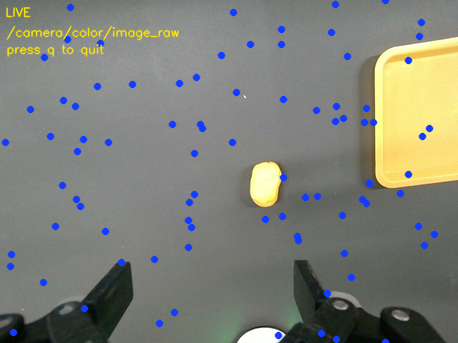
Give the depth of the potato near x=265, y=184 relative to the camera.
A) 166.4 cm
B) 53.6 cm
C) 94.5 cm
B
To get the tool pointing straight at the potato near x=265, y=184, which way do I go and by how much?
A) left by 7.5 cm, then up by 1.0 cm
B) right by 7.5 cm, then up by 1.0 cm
B
